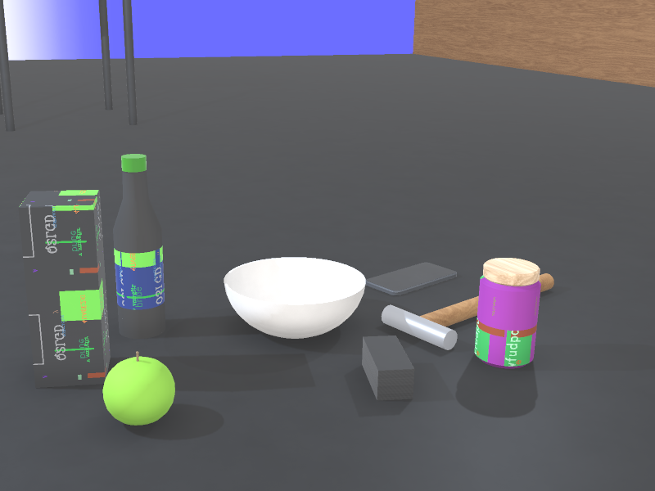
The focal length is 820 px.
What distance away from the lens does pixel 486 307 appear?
974 mm

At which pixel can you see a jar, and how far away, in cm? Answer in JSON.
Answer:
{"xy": [508, 313], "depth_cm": 96.0}

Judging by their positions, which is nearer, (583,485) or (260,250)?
(583,485)

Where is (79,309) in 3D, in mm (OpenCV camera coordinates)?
(-271, 70, 896)

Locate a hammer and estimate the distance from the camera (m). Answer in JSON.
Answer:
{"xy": [440, 318], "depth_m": 1.082}

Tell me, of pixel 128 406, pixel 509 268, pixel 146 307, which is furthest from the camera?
pixel 146 307

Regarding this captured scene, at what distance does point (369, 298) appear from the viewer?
1.205m

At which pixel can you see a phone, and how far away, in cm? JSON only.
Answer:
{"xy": [410, 279], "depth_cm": 126.3}

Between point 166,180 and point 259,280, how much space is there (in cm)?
84.8

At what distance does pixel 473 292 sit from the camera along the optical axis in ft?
4.058

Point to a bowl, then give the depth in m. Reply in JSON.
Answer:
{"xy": [295, 289], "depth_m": 1.161}

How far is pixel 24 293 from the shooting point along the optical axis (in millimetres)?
1197

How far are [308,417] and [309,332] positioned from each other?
0.179 metres

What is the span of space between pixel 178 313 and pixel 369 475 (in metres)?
0.461

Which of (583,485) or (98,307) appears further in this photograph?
(98,307)

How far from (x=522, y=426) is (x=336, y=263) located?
0.385 m

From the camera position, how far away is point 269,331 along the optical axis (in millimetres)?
1030

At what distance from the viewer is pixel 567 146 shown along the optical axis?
2469 millimetres

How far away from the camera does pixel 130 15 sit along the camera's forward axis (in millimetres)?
2592

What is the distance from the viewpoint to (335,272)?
1.149 meters

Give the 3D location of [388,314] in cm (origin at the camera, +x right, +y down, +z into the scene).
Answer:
(8.1, 9.2, 109.3)
